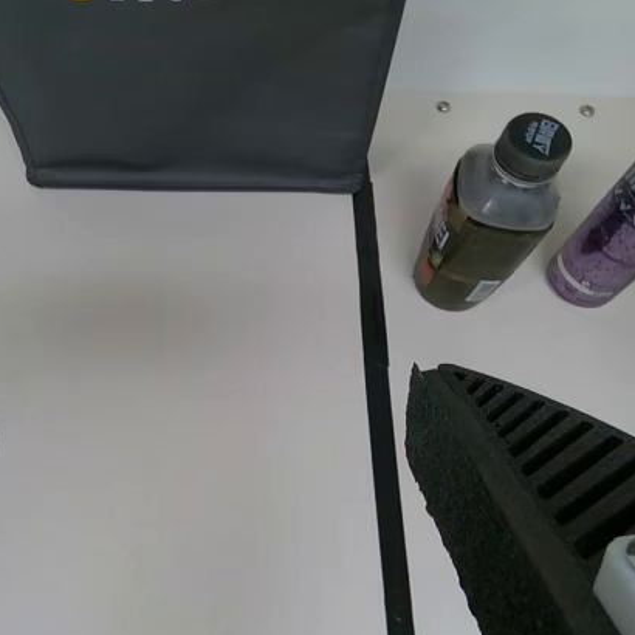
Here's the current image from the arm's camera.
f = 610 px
From where this photo was taken, how far away is the bottle at <497, 206>? Measure in inches. Round it.
15

Before I do anything, I need to know how wide the bottle at <497, 206> is. Measure in inches. Round it.
3

